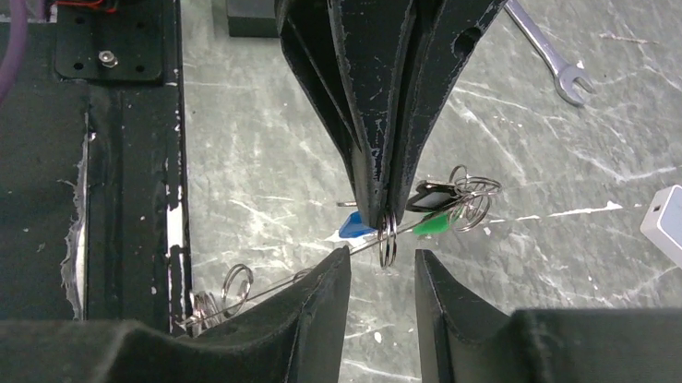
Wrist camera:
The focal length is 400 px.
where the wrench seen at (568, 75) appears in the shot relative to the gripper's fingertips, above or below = above
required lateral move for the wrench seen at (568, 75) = right
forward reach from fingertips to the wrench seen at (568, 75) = 33.5cm
